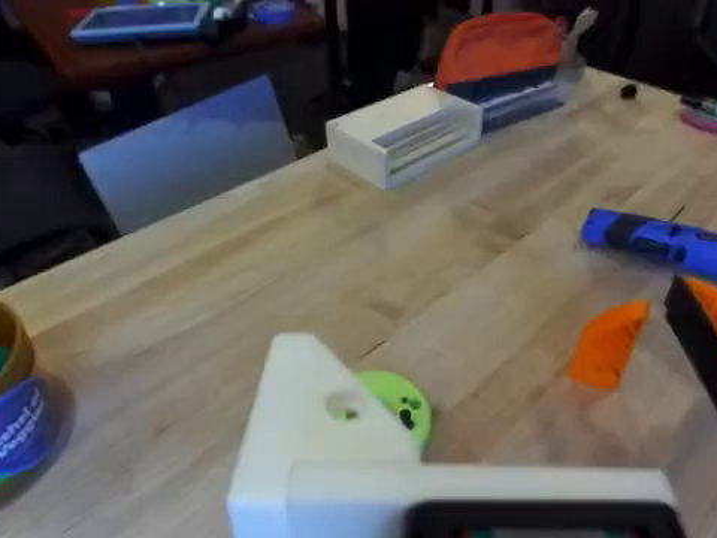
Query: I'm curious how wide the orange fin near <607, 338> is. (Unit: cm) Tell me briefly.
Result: Close to 3.8 cm.
